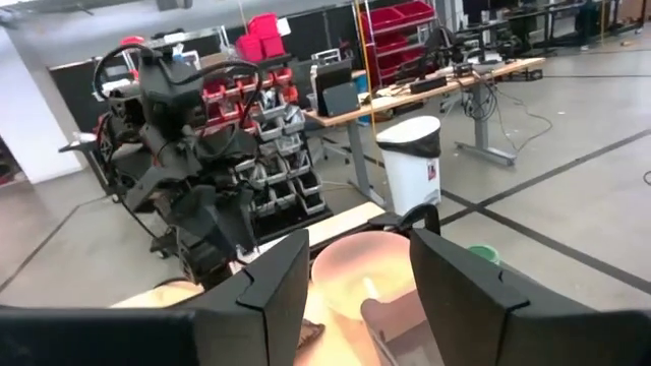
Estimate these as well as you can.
Question: Figure out whether the surface at (12, 298) or the surface at (568, 43) is nearer the camera.
Answer: The surface at (12, 298).

Question: ok so the surface at (464, 196) and the surface at (437, 308), which one is further away from the camera in this shot
Answer: The surface at (464, 196).

Question: I need to know which is nearer the camera, the surface at (566, 62) or the surface at (273, 286).
Answer: The surface at (273, 286).

Question: Find the depth of the surface at (176, 175).
Answer: 1.1 feet.

Question: Q: distance between the surface at (566, 62) and the surface at (176, 175)?
Answer: 21.8 feet.

